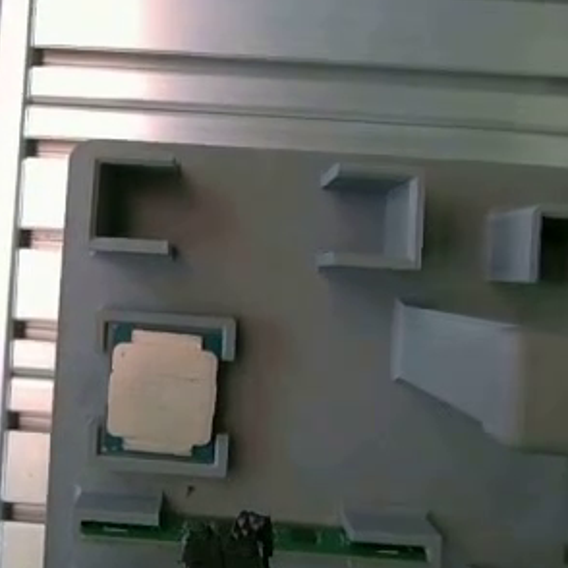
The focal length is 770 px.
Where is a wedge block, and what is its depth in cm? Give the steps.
Position in the image: (512, 371)
Edge pixels: (495, 439), (514, 325)
Apparent size = sqrt((514 - 495)^2 + (439 - 325)^2) = 116 px
Real size: about 2.8 cm
Depth = focal length * real size / apparent size = 770 * 2.8 / 116 = 18.6 cm
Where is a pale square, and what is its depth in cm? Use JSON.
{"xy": [163, 387], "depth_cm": 31.0}
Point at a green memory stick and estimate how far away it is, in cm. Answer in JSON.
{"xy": [300, 539], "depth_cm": 30.8}
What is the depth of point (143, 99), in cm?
33.3
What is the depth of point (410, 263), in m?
0.28
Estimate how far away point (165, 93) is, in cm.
33.3
